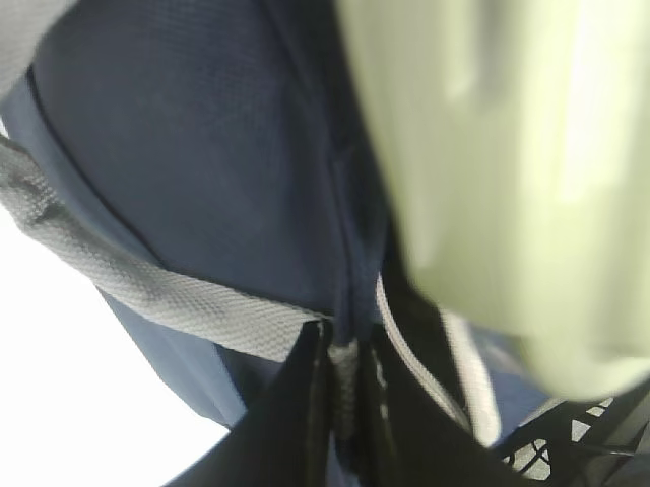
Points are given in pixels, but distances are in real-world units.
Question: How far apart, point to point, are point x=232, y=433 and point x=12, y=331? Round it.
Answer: Around 29 cm

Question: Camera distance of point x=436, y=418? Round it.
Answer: Around 8 cm

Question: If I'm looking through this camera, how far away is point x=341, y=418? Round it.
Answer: Around 10 cm

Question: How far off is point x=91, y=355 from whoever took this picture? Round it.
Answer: Around 32 cm

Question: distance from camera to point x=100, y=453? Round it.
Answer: Around 33 cm

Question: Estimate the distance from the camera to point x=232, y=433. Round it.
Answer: Around 7 cm

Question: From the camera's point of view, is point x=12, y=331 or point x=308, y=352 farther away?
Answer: Point x=12, y=331

